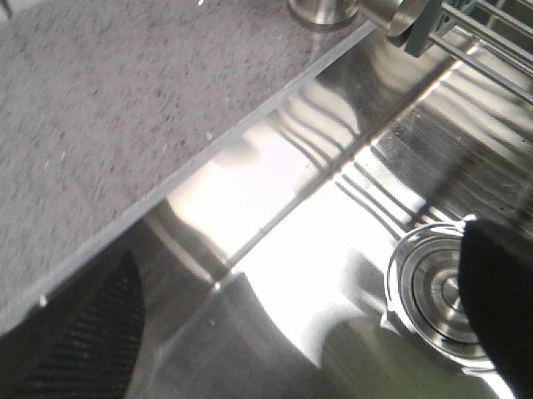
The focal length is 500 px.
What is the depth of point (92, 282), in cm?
9.2
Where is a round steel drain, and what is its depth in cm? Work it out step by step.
Location: (423, 294)
Opposite edges: (416, 229), (444, 355)
Apparent span = √((444 - 416)² + (355 - 229)²) = 129 px
True span ≈ 11.7 cm
Distance = focal length × true span / apparent span = 500 × 11.7 / 129 = 45.3 cm
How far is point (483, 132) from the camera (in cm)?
51.7
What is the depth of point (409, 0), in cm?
28.6
